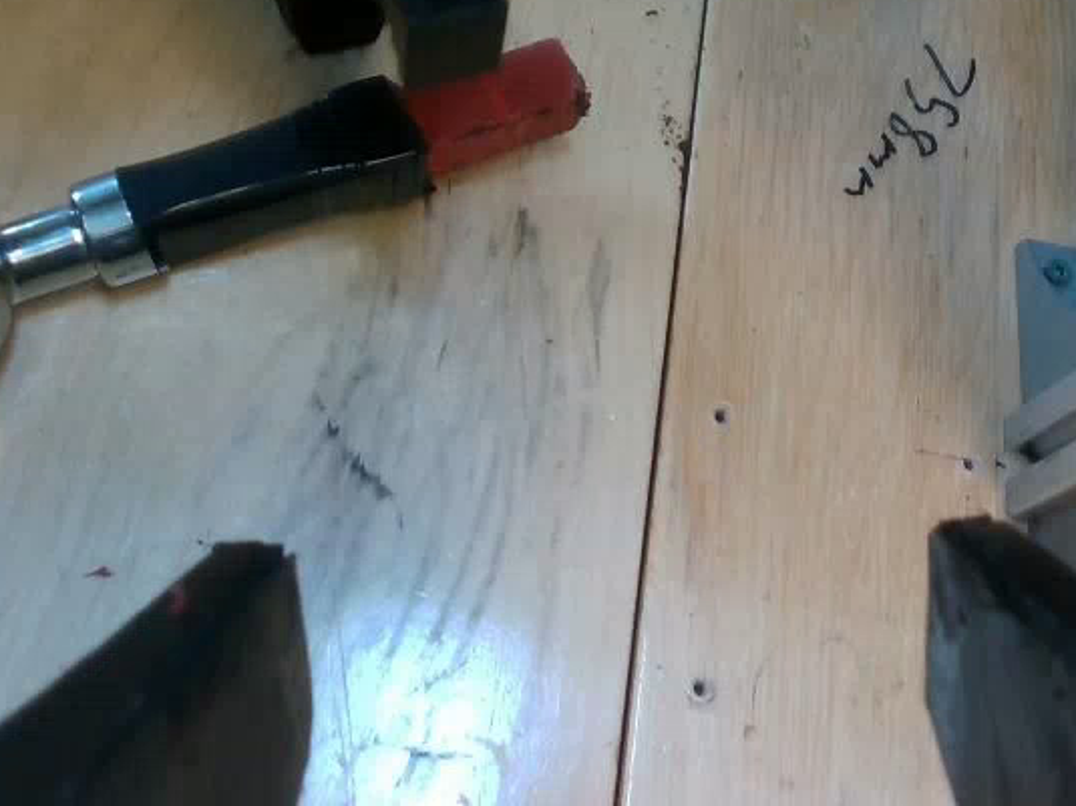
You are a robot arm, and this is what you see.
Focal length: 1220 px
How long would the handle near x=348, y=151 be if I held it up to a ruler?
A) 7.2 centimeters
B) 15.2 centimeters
A
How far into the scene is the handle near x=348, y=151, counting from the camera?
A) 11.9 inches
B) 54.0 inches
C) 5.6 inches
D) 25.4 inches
A
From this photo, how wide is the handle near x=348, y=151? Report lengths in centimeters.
2.5 centimeters
